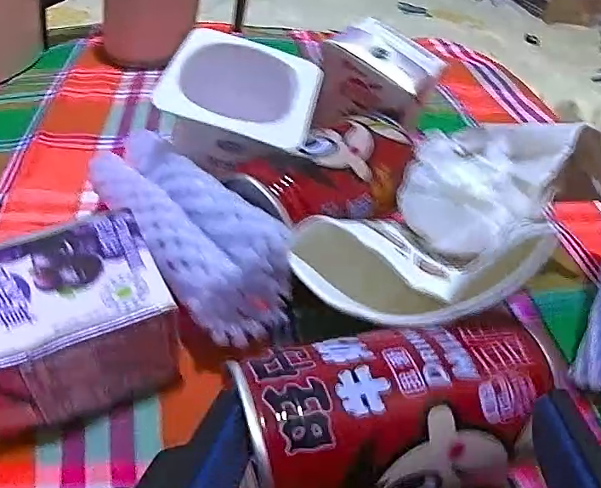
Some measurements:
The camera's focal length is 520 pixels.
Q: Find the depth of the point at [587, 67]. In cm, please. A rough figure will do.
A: about 83 centimetres
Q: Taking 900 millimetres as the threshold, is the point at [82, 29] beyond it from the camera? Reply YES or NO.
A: NO
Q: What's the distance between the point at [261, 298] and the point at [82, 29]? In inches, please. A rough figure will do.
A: about 15 inches
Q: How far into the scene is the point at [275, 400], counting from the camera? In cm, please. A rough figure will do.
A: about 11 centimetres
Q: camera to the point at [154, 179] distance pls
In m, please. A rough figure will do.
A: about 0.20 metres
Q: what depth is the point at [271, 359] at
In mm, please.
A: about 121 millimetres
